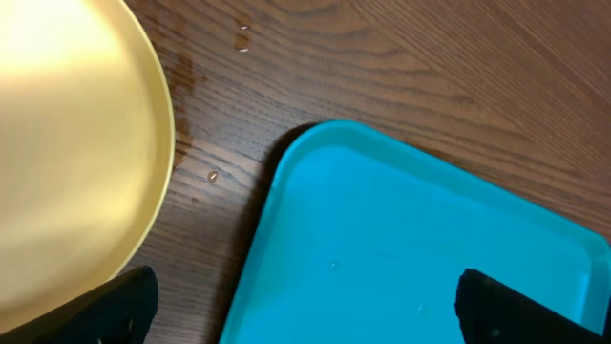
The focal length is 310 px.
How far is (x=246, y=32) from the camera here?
0.188 metres

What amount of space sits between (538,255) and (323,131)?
0.274m

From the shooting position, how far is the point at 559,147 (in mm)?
322

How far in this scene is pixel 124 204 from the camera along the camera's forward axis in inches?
6.31

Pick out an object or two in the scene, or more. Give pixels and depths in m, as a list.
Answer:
- pale yellow-green plate (67, 152): 0.152 m

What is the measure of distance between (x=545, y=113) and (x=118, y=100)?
14.63 inches

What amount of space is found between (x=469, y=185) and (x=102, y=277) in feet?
0.840

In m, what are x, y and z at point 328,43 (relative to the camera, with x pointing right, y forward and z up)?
(0.015, 0.211, 0.088)

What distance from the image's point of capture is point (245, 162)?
19.0 cm

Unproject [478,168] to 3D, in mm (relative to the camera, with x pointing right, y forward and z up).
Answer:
(152, 273, 4)

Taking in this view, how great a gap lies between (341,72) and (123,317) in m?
0.187

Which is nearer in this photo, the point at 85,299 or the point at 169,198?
the point at 85,299

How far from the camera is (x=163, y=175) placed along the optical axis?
154 mm

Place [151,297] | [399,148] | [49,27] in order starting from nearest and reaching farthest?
[151,297]
[49,27]
[399,148]

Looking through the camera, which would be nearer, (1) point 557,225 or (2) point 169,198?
(2) point 169,198

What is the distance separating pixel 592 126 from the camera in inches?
13.57

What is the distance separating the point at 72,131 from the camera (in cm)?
15.2

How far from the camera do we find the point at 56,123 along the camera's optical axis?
150 millimetres
